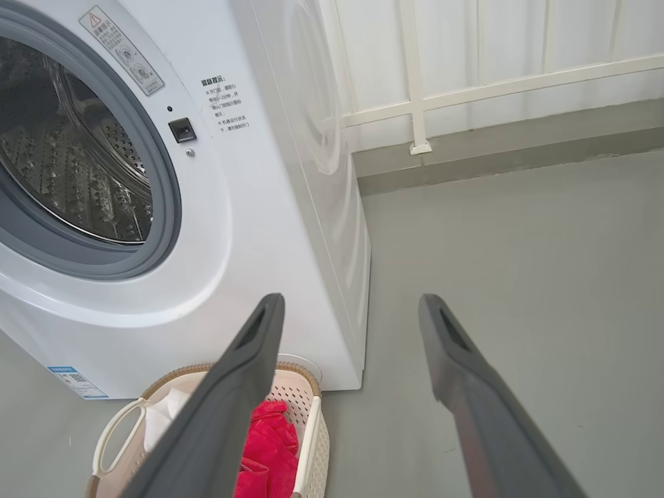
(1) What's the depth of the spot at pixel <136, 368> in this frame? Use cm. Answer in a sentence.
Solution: In camera coordinates, the spot at pixel <136, 368> has a depth of 61.1 centimetres.
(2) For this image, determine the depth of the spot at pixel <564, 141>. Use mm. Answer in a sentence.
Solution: The estimated depth of the spot at pixel <564, 141> from the camera is 1019 millimetres.
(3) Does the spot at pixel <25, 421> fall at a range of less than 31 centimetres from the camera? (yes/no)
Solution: no
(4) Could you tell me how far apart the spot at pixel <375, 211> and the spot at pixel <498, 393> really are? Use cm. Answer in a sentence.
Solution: The straight-line distance between the spot at pixel <375, 211> and the spot at pixel <498, 393> is 103.0 centimetres.
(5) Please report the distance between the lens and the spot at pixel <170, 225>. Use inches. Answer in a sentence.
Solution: The spot at pixel <170, 225> is at a depth of 17.0 inches.
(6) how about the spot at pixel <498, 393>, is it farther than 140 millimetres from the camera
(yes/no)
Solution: no
